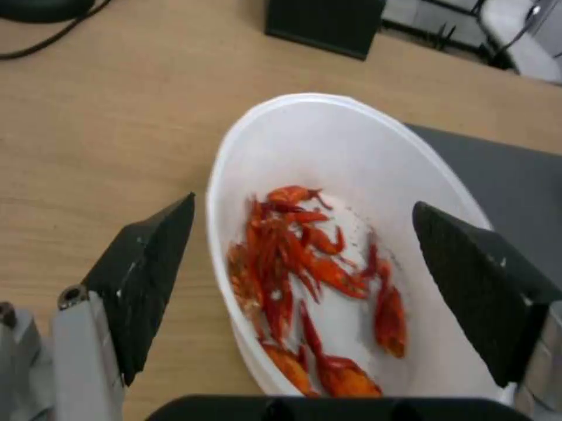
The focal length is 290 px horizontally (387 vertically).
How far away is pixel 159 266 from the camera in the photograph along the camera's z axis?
9.7cm

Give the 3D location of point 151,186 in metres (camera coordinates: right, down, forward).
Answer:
(-0.143, -0.021, 0.312)

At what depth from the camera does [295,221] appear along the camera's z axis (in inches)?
11.72

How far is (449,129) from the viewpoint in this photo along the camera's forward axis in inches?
19.86

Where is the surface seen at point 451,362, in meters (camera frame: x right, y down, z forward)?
(0.132, 0.089, 0.219)

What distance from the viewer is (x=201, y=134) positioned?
365 millimetres

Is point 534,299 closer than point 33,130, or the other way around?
point 534,299

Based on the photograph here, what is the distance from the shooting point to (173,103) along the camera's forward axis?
383 mm

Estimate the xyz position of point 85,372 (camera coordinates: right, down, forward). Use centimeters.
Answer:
(-4.2, 2.6, 6.0)

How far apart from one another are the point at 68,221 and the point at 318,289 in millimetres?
246

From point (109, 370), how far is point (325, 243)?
0.799ft

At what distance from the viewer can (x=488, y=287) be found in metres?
0.083

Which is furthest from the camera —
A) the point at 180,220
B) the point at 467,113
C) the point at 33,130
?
the point at 467,113

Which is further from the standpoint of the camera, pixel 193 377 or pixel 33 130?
pixel 33 130

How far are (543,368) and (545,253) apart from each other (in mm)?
429

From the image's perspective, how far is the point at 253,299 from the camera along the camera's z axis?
0.239 m

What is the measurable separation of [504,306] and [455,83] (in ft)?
2.203

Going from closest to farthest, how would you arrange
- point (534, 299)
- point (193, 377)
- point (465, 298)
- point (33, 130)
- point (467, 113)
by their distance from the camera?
point (534, 299) < point (465, 298) < point (193, 377) < point (33, 130) < point (467, 113)

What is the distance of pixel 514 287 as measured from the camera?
75 millimetres

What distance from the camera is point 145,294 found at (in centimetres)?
8.9

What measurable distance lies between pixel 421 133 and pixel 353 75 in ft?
0.477

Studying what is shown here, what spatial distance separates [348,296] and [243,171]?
13.7 cm

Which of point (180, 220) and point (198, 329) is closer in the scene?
point (180, 220)
